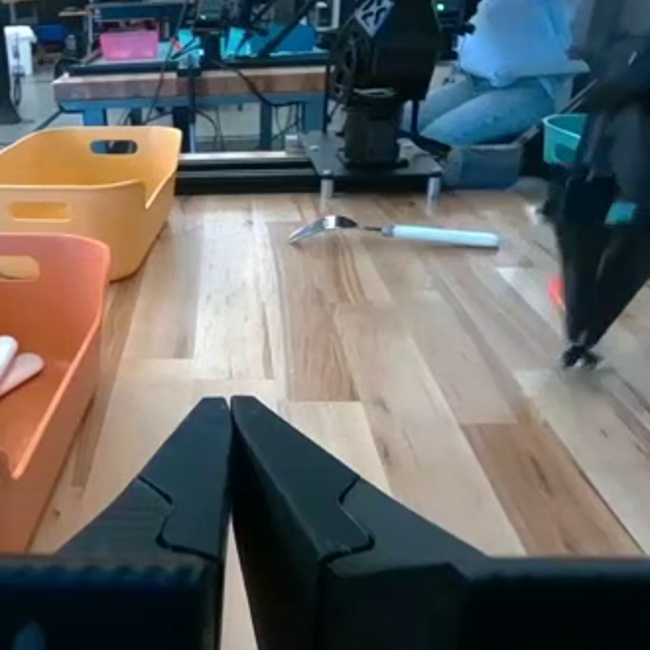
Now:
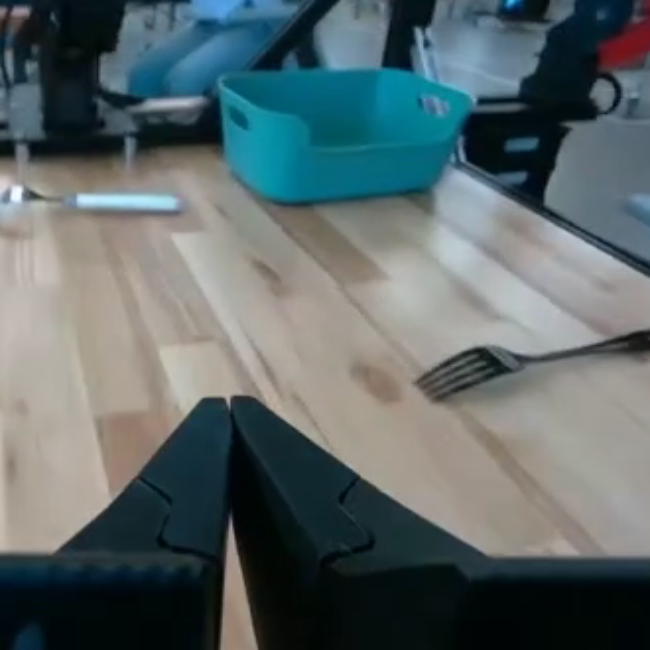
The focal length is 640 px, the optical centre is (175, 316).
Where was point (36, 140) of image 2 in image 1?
[340, 177]
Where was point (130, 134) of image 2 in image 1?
[435, 175]
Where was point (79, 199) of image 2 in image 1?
[396, 230]
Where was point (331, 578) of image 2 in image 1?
on the gripper
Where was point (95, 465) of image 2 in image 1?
[473, 465]
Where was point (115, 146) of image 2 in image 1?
[416, 186]
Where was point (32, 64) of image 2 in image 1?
[336, 107]
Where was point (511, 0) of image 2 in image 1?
out of view
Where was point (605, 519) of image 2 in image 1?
out of view
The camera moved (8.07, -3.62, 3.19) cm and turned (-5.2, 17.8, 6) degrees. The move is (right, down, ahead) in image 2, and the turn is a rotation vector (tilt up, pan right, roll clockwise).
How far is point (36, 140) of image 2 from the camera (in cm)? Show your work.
Same point in image 1: (340, 177)
Lens distortion: small
Corrected for the turn = (340, 177) rotated by (5.2, -17.8, -6) degrees = (121, 113)
Parallax in x = 121 − 36 = 85 px
Pixels from centre = 121 − 175 = -54 px
Depth = (focal length × move right − pixels from centre × move ahead) ÷ parallax = (640 × 8.07 − (-54) × 3.19) ÷ 85 = (5164.8 − (-172.26)) ÷ 85 = 5337.06 ÷ 85 = 62.8 cm
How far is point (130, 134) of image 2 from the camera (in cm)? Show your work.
Same point in image 1: (435, 175)
Lens distortion: small
Corrected for the turn = (435, 175) rotated by (5.2, -17.8, -6) degrees = (209, 109)
Parallax in x = 209 − 130 = 79 px
Pixels from centre = 209 − 175 = 34 px
Depth = (focal length × move right − pixels from centre × move ahead) ÷ parallax = (640 × 8.07 − 34 × 3.19) ÷ 79 = (5164.8 − 108.46) ÷ 79 = 5056.34 ÷ 79 = 64.0 cm
